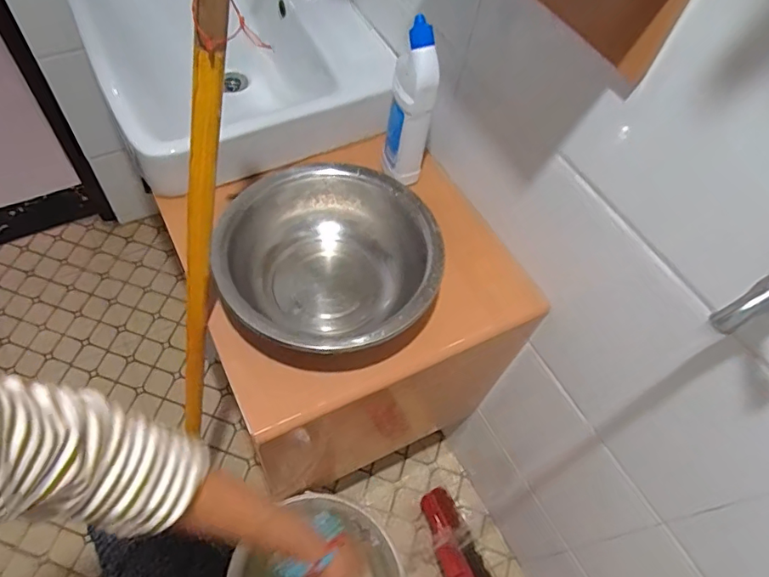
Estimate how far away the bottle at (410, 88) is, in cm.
75.0
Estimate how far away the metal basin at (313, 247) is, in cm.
70.9
